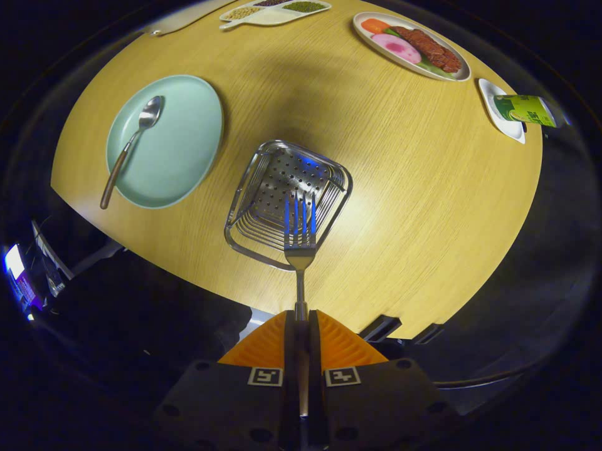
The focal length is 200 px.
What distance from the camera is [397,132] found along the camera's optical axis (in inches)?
7.93

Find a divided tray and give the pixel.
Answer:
(274,10)

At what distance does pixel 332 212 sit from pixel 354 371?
207 millimetres

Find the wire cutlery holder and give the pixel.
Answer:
(249, 188)

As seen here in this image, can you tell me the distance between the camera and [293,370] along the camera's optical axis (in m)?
0.068

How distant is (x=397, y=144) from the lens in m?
0.208

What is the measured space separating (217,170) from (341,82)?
0.201 m

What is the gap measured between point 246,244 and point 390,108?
282 mm

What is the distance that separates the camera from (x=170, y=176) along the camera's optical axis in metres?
0.224

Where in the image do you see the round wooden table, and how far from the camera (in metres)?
(418,188), 0.227 metres

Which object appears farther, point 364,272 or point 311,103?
point 364,272

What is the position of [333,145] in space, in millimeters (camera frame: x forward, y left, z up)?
(215, -38, 107)

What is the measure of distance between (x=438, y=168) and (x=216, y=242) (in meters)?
0.322

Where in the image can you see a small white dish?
(489, 91)

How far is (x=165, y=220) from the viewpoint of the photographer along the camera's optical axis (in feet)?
0.811

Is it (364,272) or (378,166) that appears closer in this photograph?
(378,166)

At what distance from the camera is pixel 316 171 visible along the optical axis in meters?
0.222

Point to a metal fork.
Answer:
(300, 241)

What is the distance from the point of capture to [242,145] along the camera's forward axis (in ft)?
0.719

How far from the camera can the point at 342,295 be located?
0.288m

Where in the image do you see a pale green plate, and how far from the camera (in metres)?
(183, 150), 0.220 metres

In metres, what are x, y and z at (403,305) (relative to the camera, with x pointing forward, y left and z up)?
(0.302, -0.184, -0.166)
